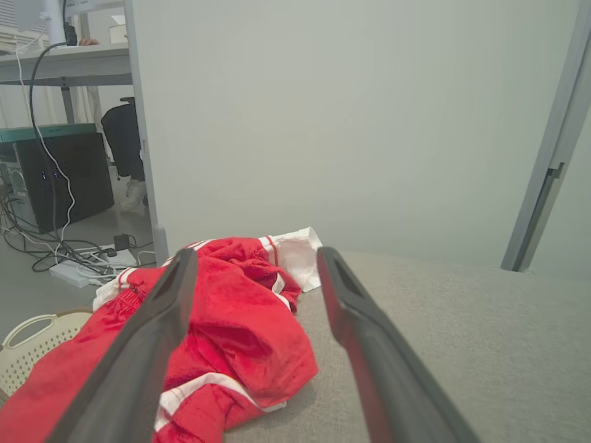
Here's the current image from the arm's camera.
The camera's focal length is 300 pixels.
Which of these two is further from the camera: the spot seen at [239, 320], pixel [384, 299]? Pixel [384, 299]
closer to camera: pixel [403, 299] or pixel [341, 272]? Pixel [341, 272]
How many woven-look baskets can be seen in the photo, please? There is one basket, partly in view at the left.
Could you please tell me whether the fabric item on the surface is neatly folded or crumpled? It is crumpled in a loose heap.
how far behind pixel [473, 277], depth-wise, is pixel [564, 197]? 242 millimetres
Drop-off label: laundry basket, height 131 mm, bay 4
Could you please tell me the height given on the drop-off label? 131 mm
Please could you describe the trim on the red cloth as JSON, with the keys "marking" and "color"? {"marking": "stripes", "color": "white"}
